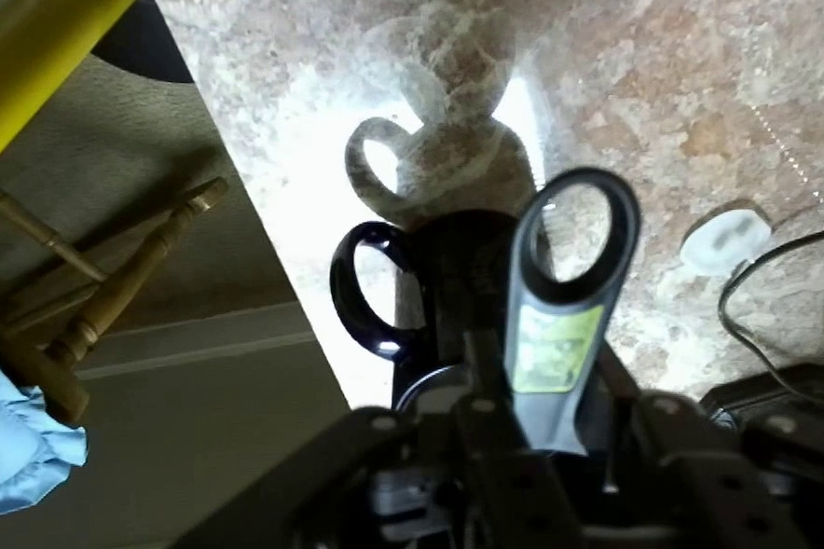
the small yellow label @ <554, 334> width: 1.5 centimeters
depth order the handle @ <391, 341> vs the small yellow label @ <554, 334> - farther: the handle
